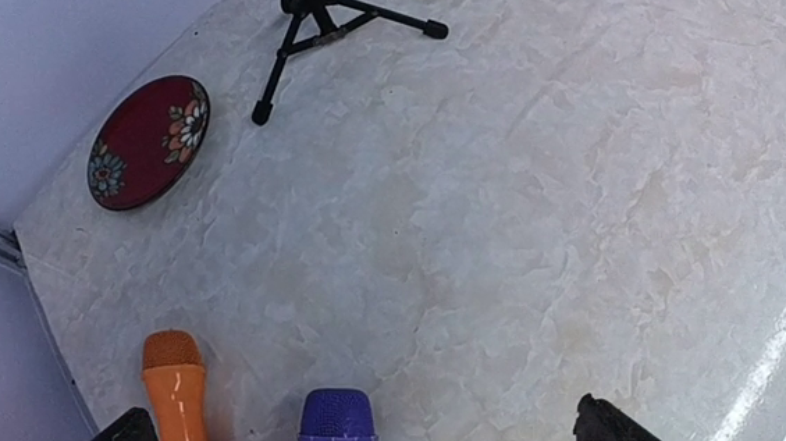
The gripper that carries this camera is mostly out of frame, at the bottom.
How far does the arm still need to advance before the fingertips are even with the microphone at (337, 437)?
0.108 meters.
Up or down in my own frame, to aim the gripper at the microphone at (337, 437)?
Down.
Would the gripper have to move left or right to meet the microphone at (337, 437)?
Left.
